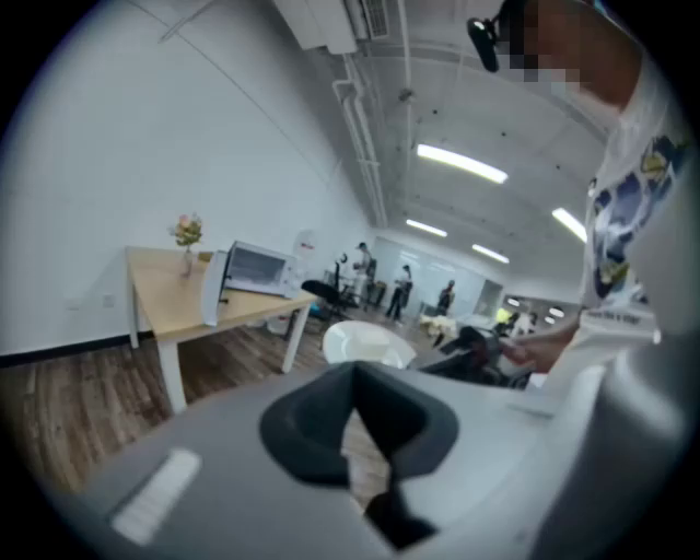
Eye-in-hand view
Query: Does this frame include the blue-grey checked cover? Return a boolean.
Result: false
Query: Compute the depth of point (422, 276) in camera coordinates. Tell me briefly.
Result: Its depth is about 520 cm.
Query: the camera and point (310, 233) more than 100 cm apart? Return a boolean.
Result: true
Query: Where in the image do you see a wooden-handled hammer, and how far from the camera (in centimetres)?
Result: The camera can't see the wooden-handled hammer from here.
